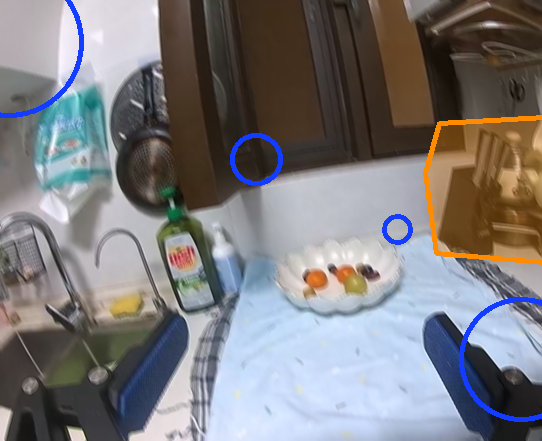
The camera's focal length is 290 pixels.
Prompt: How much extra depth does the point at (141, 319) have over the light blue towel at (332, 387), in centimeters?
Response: around 32.8 cm

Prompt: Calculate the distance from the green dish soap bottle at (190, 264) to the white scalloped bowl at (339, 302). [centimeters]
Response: around 34.1 cm

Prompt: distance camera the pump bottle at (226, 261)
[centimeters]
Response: around 68.0 cm

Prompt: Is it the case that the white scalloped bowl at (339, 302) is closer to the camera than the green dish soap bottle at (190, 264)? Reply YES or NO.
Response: YES

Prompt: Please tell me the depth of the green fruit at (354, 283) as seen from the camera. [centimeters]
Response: around 56.9 cm

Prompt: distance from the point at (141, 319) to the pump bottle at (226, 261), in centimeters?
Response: around 30.0 cm

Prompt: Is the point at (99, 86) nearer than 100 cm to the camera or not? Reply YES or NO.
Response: YES

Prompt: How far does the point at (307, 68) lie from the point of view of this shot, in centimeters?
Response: around 79.2 cm

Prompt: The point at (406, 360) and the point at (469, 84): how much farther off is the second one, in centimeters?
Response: around 30.6 cm

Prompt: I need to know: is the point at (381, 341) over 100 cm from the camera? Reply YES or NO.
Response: NO

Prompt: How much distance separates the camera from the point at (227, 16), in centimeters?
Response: around 56.9 cm

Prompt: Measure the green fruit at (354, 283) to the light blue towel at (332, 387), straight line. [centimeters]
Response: around 25.2 cm

